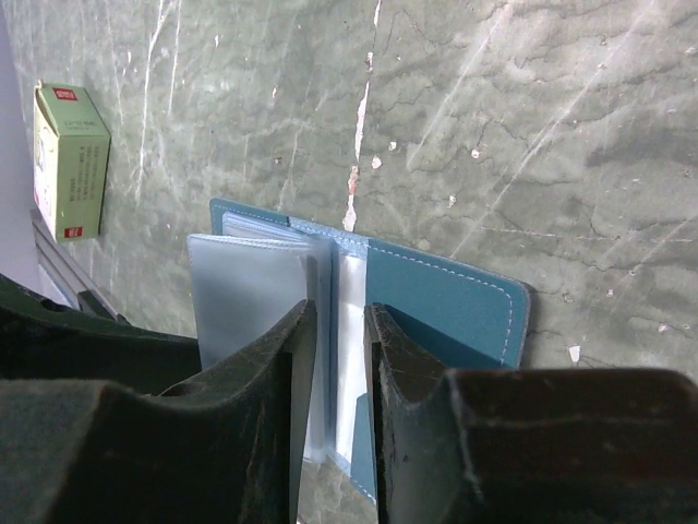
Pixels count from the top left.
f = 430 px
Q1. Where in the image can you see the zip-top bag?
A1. No zip-top bag visible.

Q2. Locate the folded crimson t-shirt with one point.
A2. Not in the image.

Q3. Point to the card holder, then give the depth in cm.
A3. (447, 295), 13 centimeters

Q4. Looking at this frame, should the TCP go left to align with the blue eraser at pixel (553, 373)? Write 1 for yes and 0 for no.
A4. No blue eraser visible.

Q5. Find a small box and give the pixel.
A5. (71, 158)

